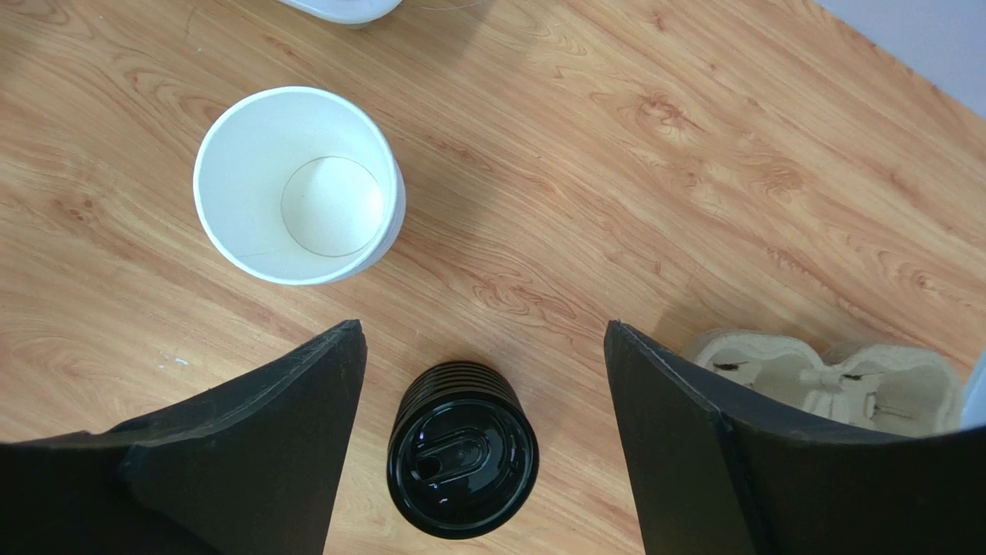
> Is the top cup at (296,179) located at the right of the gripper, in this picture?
No.
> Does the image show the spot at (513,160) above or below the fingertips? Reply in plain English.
The spot at (513,160) appears above the fingertips in the image.
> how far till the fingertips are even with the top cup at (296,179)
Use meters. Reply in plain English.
0.150 meters from the fingertips.
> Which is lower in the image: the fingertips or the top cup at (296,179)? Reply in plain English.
In the image, the fingertips appear lower than the top cup at (296,179).
